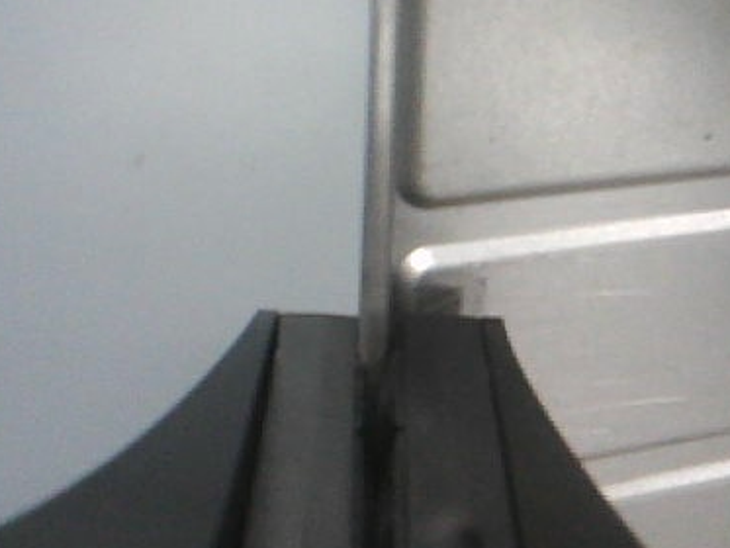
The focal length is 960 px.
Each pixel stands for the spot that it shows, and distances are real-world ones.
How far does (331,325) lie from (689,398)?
0.271 feet

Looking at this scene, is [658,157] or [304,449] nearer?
[304,449]

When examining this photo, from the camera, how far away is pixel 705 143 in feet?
0.52

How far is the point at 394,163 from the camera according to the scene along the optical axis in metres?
0.13

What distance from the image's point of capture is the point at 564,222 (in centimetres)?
15.3

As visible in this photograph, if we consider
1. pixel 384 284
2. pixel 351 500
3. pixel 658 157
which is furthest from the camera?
pixel 658 157

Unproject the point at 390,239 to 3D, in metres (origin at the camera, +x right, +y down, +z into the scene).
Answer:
(0.003, -0.005, 0.133)

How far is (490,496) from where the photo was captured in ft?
0.29

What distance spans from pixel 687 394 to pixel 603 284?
1.15 inches

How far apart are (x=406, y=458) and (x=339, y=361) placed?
25mm

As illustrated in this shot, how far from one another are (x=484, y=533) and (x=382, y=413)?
0.081 ft

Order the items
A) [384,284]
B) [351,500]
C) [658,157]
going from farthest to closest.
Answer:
[658,157] > [384,284] > [351,500]

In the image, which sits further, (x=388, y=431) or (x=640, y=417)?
(x=640, y=417)

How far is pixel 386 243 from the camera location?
128 mm

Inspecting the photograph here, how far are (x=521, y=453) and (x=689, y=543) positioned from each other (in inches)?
3.92

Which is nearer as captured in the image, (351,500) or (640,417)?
(351,500)

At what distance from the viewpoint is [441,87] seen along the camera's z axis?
5.43 inches

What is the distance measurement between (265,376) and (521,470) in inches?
1.22

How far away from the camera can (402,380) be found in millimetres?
105

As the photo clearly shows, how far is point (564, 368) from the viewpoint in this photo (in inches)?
6.38

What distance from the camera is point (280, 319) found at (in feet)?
0.39

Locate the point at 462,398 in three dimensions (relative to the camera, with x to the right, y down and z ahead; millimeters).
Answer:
(10, 13, 101)

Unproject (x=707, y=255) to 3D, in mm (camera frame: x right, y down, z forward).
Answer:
(57, -3, 164)
